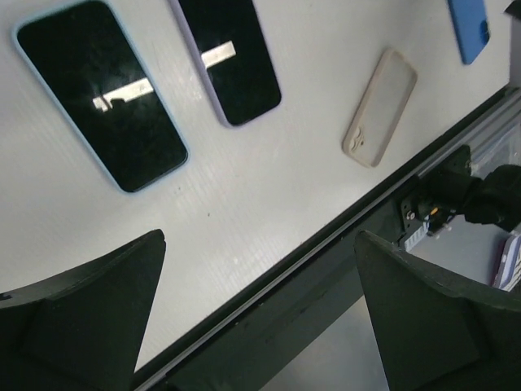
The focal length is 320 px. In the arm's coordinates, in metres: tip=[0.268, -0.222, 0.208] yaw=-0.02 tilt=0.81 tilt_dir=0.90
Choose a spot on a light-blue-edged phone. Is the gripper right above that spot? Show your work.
Light-blue-edged phone: pixel (99, 94)
Where the gripper would land: (156, 175)
Offset right in the picture ≈ -0.040 m
Offset up in the picture ≈ 0.071 m
Picture right, in the arm's axes = (cos(yaw), sin(yaw)) = (cos(-0.02), sin(-0.02)) = (1.000, -0.020)
Picture up, in the arm's axes = (-sin(yaw), cos(yaw)) = (0.020, 1.000)
Move = offset right · picture right + offset up · picture up = -0.040 · (1.000, -0.020) + 0.071 · (0.020, 1.000) = (-0.039, 0.072) m
New position = tip + move = (0.268, -0.222) + (-0.039, 0.072) = (0.229, -0.150) m
Length of the move = √((-0.039)² + 0.072²) = 0.082 m
Lined up (within 0.02 m)? 0.082 ≥ 0.02, so no
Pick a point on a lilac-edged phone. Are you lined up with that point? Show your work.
Lilac-edged phone: pixel (228, 57)
Where the gripper would land: (156, 175)
Offset right in the picture ≈ 0.074 m
Offset up in the picture ≈ 0.106 m
Picture right, in the arm's axes = (cos(yaw), sin(yaw)) = (cos(-0.02), sin(-0.02)) = (1.000, -0.020)
Picture up, in the arm's axes = (-sin(yaw), cos(yaw)) = (0.020, 1.000)
Move = offset right · picture right + offset up · picture up = 0.074 · (1.000, -0.020) + 0.106 · (0.020, 1.000) = (0.076, 0.105) m
New position = tip + move = (0.268, -0.222) + (0.076, 0.105) = (0.344, -0.117) m
Length of the move = √(0.076² + 0.105²) = 0.130 m
Lined up (within 0.02 m)? 0.130 ≥ 0.02, so no
